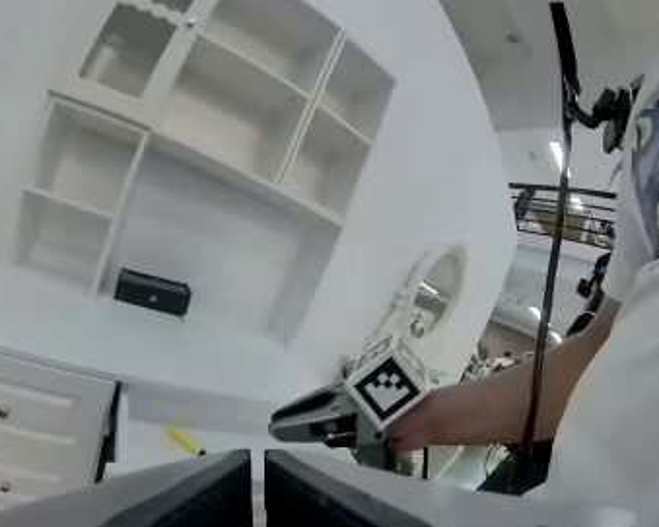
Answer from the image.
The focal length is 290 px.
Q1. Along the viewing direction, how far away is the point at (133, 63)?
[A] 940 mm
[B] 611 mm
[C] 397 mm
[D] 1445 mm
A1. [B]

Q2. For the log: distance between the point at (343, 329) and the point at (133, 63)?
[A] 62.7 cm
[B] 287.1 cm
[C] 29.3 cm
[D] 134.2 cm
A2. [D]

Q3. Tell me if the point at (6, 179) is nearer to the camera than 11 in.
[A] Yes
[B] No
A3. [B]

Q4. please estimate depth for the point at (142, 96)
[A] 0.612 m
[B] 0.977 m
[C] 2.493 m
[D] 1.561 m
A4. [A]

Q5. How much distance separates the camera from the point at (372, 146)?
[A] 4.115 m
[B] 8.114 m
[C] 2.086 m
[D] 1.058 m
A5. [D]

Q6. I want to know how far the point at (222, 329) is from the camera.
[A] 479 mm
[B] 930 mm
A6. [B]

